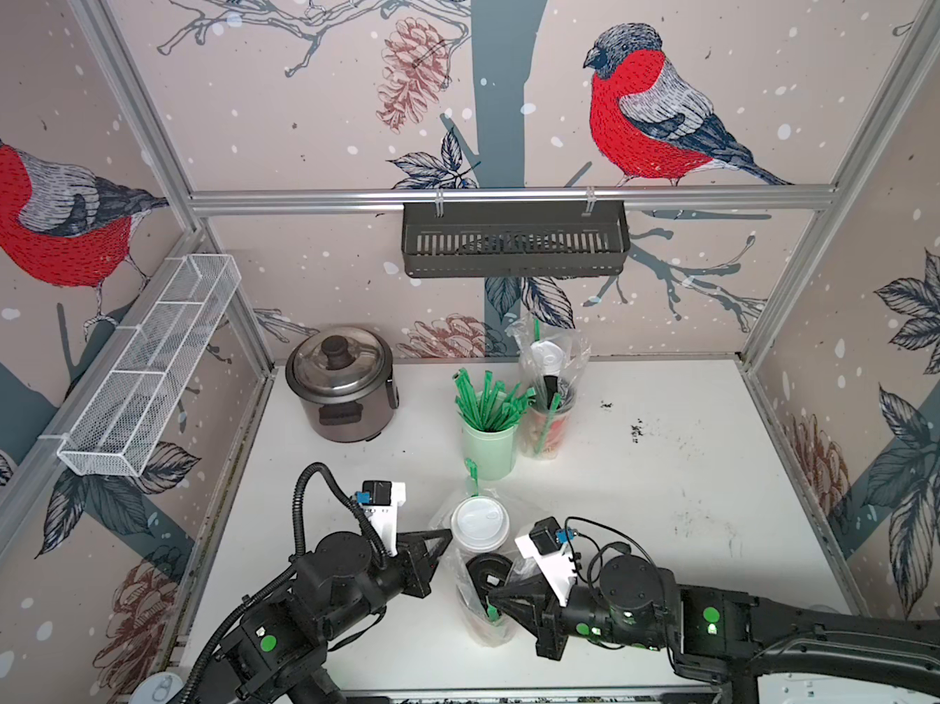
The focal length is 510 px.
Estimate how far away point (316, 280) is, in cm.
111.0
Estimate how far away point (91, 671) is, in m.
0.745
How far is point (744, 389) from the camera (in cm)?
118.0
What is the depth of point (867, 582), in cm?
90.2
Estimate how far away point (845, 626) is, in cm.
48.1
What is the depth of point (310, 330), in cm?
121.9
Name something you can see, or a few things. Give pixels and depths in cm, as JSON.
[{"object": "white lid cup", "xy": [550, 355], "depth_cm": 99.6}, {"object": "clear plastic carrier bag", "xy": [553, 357], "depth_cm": 99.2}, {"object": "green straw holder cup", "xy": [496, 449], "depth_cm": 96.4}, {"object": "white wire mesh shelf", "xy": [193, 288], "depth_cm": 93.1}, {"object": "green straws bundle", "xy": [493, 408], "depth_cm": 98.0}, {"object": "silver rice cooker", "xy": [345, 385], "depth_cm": 93.9}]
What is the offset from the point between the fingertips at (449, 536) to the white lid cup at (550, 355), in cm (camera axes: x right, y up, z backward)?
17.9, 27.9, -29.0
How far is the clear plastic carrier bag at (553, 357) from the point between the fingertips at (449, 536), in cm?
43.7
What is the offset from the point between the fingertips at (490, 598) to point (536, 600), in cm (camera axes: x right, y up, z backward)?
5.1, 1.8, 5.5
